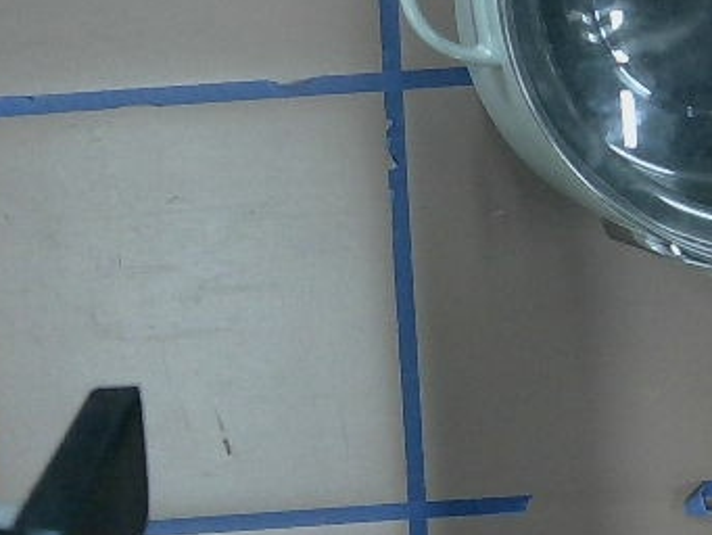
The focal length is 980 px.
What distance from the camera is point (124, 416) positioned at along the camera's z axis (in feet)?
0.442

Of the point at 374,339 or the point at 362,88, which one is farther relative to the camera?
the point at 374,339

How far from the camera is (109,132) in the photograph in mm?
508

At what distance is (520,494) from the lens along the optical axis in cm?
55.6

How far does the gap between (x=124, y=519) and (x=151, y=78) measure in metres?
0.396

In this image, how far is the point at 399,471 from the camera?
1.814 feet

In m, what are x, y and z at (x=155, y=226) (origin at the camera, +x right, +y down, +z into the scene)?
(-0.106, -0.022, 0.520)

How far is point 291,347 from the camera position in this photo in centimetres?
53.7

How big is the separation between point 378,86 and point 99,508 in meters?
0.401

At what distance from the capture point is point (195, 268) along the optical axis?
20.71 inches

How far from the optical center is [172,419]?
21.51 inches

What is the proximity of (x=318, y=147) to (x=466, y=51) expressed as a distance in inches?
5.75

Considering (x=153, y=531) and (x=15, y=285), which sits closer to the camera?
(x=15, y=285)

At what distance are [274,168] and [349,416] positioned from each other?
0.469ft

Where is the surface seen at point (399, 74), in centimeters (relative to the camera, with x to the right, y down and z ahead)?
(2.3, -10.0, 50.1)

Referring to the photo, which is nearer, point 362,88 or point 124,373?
point 362,88

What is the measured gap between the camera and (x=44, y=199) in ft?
1.694

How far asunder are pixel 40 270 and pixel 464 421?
9.57 inches

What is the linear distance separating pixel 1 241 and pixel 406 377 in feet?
0.750

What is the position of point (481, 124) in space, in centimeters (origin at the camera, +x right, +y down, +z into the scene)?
(6.6, -7.5, 50.7)

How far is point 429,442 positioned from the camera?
21.60 inches
